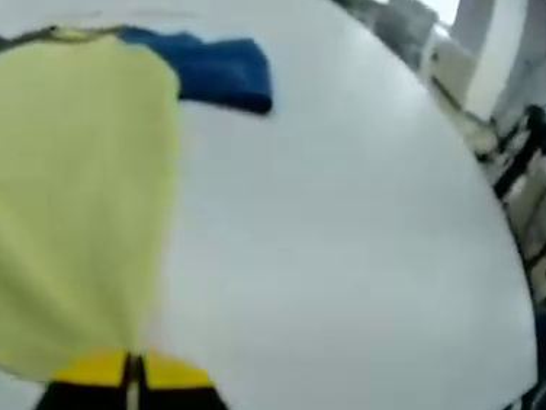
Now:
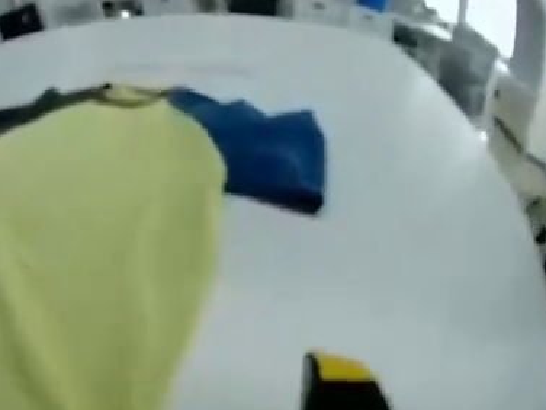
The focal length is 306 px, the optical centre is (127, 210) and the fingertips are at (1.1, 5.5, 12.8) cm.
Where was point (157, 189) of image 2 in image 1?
[115, 101]
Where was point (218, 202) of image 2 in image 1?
[174, 106]
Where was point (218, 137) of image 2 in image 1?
[168, 57]
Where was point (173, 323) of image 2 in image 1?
[150, 207]
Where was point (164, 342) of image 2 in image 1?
[141, 224]
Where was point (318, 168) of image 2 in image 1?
[262, 78]
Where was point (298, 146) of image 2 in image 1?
[241, 61]
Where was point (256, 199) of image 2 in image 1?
[208, 103]
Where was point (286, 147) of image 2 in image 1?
[230, 62]
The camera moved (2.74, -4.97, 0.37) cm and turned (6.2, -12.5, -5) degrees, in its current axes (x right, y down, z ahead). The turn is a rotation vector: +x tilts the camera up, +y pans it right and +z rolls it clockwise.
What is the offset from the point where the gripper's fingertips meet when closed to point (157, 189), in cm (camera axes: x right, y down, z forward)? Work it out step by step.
In image 1: (115, 101)
Lens distortion: too large to triangulate
Estimated depth ≈ 26.3 cm
Right of the camera = (x - centre x) · depth / focal length = (157 - 127) · 26.3 / 306 = 2.6 cm
Down from the camera = (y - centre y) · depth / focal length = (189 - 210) · 26.3 / 306 = -1.8 cm
Offset = (right, down, depth) - fingertips = (2.6, -1.8, 26.3) - (1.1, 5.5, 12.8) = (1.5, -7.3, 13.5) cm
Between the fingers? no
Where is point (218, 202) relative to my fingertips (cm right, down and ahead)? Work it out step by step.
In image 1: (174, 106)
Lens distortion: too large to triangulate
Estimated depth ≈ 23.4 cm
Right of the camera ≈ 7.2 cm
Down from the camera ≈ -0.6 cm
Offset = (right, down, depth) - fingertips = (7.2, -0.6, 23.4) - (1.1, 5.5, 12.8) = (6.1, -6.1, 10.6) cm
Between the fingers? no
